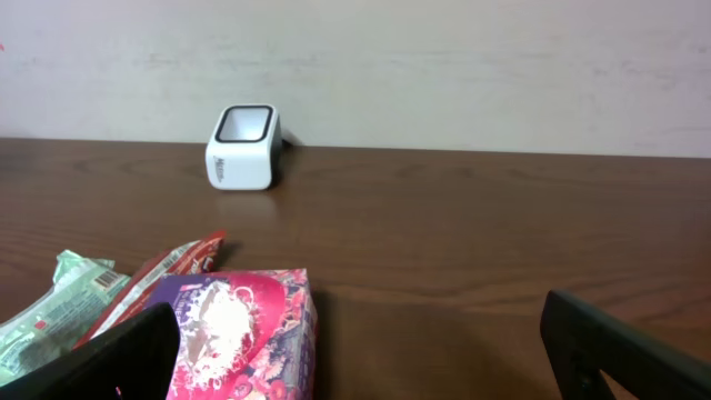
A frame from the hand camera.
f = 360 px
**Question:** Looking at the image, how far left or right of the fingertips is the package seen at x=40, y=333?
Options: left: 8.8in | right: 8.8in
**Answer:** left: 8.8in

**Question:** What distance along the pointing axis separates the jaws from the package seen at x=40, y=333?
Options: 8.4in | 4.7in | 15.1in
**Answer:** 4.7in

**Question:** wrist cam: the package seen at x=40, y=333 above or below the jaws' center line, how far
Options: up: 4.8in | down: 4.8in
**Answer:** down: 4.8in

